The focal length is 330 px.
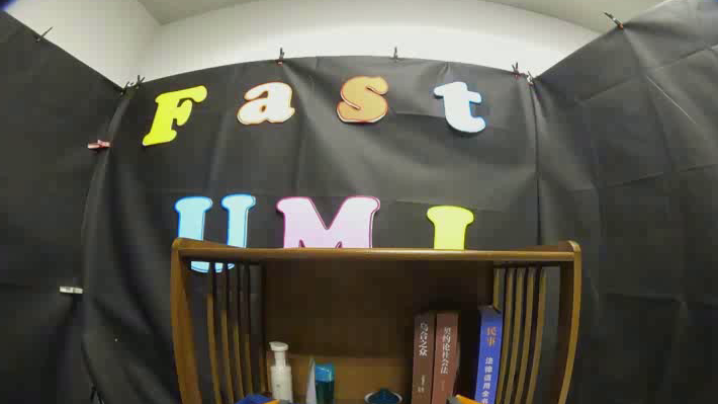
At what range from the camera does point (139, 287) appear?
99.7 cm

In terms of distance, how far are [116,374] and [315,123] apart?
4.565ft

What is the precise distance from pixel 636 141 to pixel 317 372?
1113mm

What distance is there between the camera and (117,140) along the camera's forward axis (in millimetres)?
1201

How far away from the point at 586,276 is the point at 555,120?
0.69m

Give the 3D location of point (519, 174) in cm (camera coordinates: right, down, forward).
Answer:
(57.5, -13.7, 111.0)

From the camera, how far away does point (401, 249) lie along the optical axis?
1.257 ft

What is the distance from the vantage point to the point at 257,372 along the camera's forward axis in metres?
0.61

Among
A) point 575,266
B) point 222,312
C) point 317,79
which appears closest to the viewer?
point 575,266

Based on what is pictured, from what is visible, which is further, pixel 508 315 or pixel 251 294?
pixel 251 294

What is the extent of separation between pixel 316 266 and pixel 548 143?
3.320ft

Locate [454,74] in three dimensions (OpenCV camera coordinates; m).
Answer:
(0.391, -0.646, 1.289)

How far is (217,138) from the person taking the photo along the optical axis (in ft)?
3.89

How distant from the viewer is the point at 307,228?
1.05 meters

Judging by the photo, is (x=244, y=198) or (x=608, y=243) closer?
(x=608, y=243)

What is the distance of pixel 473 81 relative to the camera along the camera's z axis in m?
1.27

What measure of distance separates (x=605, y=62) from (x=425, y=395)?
1305 millimetres

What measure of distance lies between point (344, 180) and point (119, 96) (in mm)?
1348

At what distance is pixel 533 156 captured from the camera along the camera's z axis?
1.14 m

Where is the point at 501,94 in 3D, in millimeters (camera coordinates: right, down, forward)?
(579, -549, 1250)

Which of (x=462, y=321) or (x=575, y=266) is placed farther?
(x=462, y=321)

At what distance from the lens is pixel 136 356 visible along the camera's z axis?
0.94 metres

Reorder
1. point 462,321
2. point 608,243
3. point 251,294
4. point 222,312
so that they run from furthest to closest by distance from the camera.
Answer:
point 608,243 > point 251,294 > point 462,321 > point 222,312
